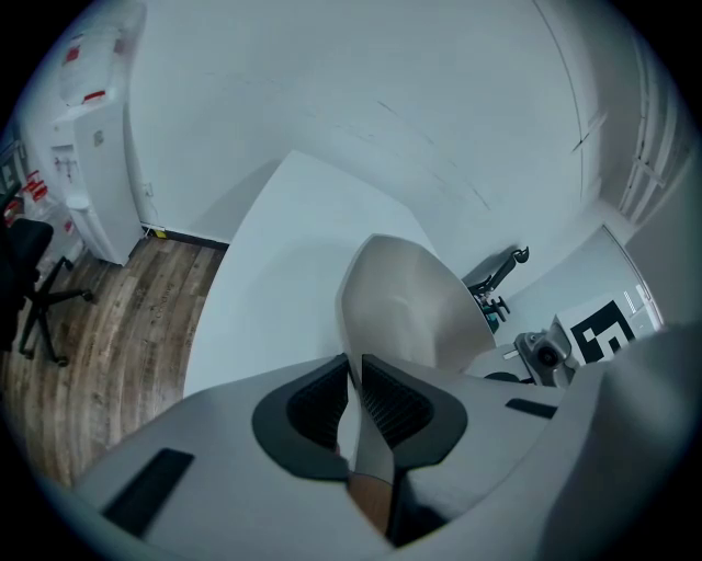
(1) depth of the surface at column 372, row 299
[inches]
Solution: 9.2 in.
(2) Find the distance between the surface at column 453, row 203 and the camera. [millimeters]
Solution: 924 mm.
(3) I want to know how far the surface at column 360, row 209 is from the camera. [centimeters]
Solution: 46.5 cm.
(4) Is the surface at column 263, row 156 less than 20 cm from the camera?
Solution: No.
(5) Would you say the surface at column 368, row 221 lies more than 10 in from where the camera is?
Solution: Yes.
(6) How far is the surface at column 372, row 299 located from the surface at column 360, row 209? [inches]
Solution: 12.9 in.
